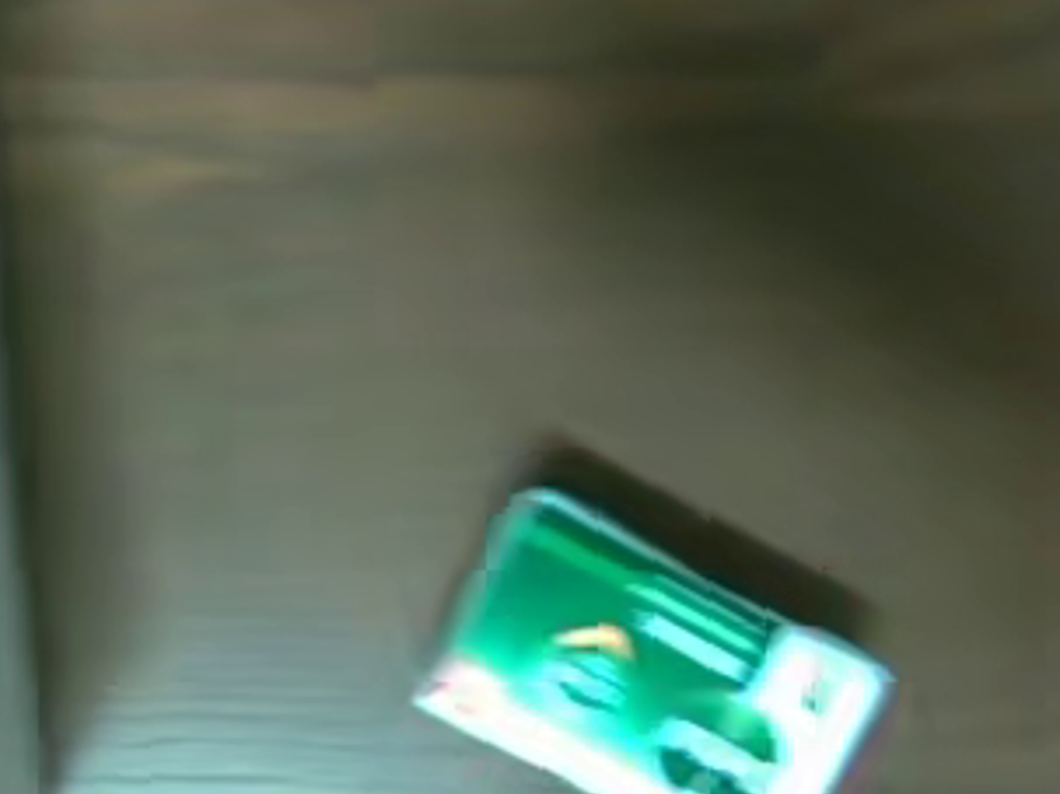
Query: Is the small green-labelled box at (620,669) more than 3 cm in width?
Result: yes
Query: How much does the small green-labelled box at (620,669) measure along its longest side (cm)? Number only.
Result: 9.0
